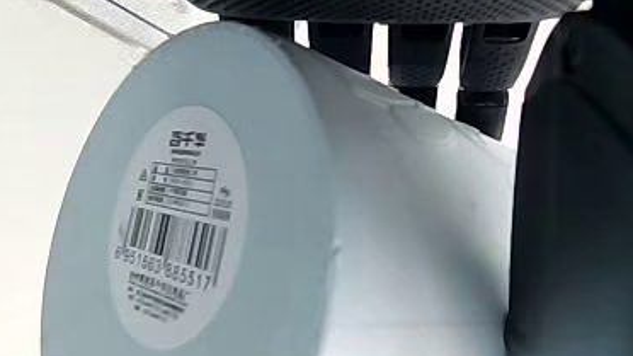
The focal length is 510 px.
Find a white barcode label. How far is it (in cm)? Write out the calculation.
Pixel: (182, 205)
Endpoints: (168, 348), (191, 107)
Size in pixels = √((191 - 168)² + (348 - 107)²) = 242 px
Real size ≈ 3.4 cm
Depth = focal length × real size / size in pixels = 510 × 3.4 / 242 = 7.2 cm
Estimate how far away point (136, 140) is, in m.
0.08
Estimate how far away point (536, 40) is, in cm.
12.4
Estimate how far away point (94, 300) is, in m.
0.08
